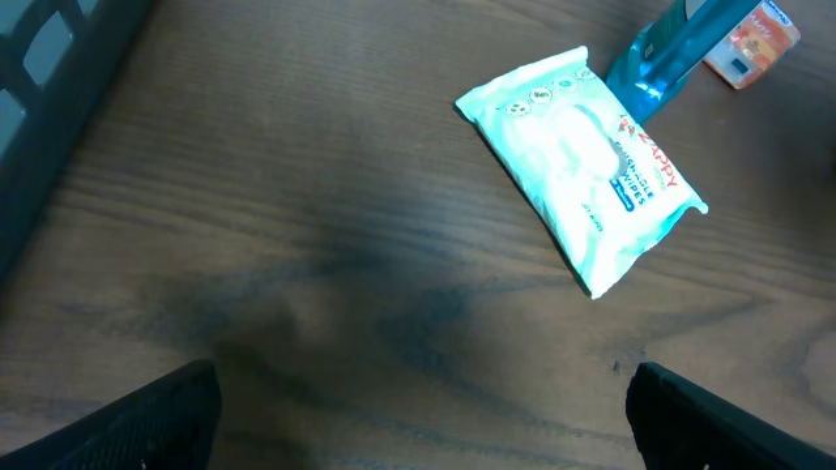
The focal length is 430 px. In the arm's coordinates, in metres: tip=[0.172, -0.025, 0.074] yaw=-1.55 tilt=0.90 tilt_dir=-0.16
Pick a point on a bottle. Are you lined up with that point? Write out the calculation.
Bottle: at (672, 45)
Where the gripper would land if lowered straight down: (369, 405)
Gap right in the image ≈ 0.147 m
Gap up in the image ≈ 0.181 m
Image right, in the arm's axes = (cos(yaw), sin(yaw)) = (cos(-1.55), sin(-1.55)) = (0.021, -1.000)
Image up, in the arm's axes = (-sin(yaw), cos(yaw)) = (1.000, 0.021)
Move = gap right × image right + gap up × image up = 0.147 × (0.021, -1.000) + 0.181 × (1.000, 0.021) = (0.184, -0.143) m
Goal = tip + move = (0.172, -0.025) + (0.184, -0.143) = (0.356, -0.168) m
Length of the move = √(0.184² + (-0.143)²) = 0.233 m
Lined up (within 0.02 m)? 0.233 ≥ 0.02, so no
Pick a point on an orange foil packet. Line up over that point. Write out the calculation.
Orange foil packet: at (764, 37)
Where the gripper would land if lowered straight down: (369, 405)
Gap right in the image ≈ 0.261 m
Gap up in the image ≈ 0.243 m
Image right, in the arm's axes = (cos(yaw), sin(yaw)) = (cos(-1.55), sin(-1.55)) = (0.021, -1.000)
Image up, in the arm's axes = (-sin(yaw), cos(yaw)) = (1.000, 0.021)
Move = gap right × image right + gap up × image up = 0.261 × (0.021, -1.000) + 0.243 × (1.000, 0.021) = (0.248, -0.256) m
Goal = tip + move = (0.172, -0.025) + (0.248, -0.256) = (0.420, -0.281) m
Length of the move = √(0.248² + (-0.256)²) = 0.356 m
Lined up before the move (within 0.02 m)? 0.356 ≥ 0.02, so no
